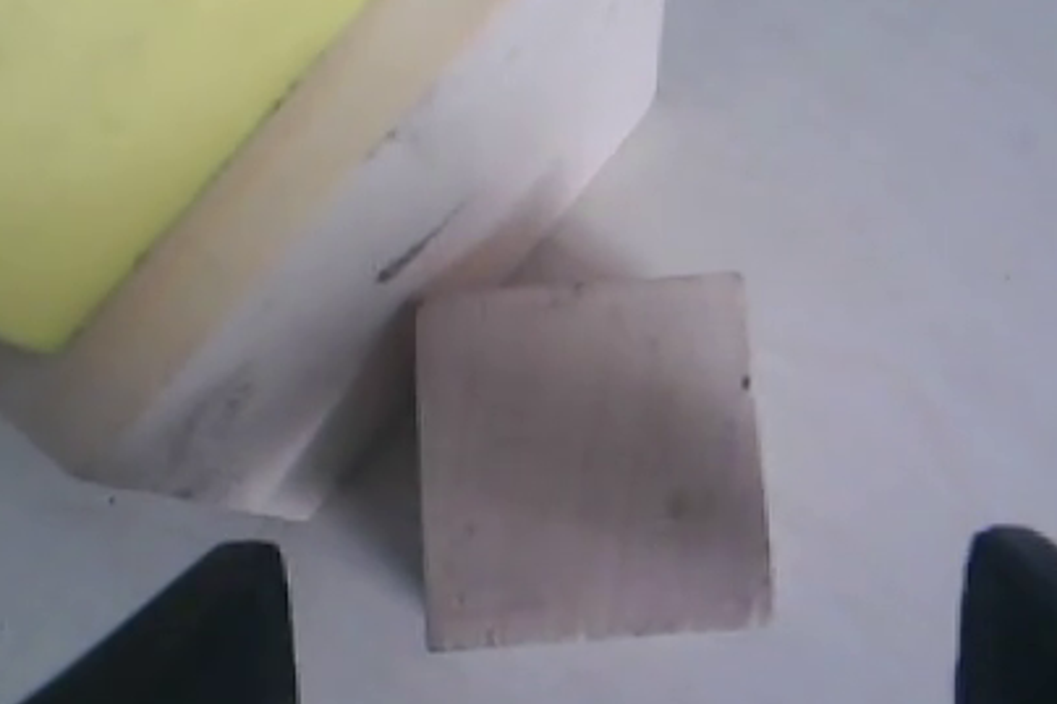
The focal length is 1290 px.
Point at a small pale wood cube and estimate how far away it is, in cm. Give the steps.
Pixel: (595, 493)
Endpoints: (577, 285), (602, 638)
Size in pixels = sqrt((602 - 577)^2 + (638 - 285)^2) = 354 px
Real size: about 3.9 cm
Distance = focal length * real size / size in pixels = 1290 * 3.9 / 354 = 14.2 cm
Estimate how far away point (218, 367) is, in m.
0.114
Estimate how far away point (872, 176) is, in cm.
19.3
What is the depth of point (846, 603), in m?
0.179
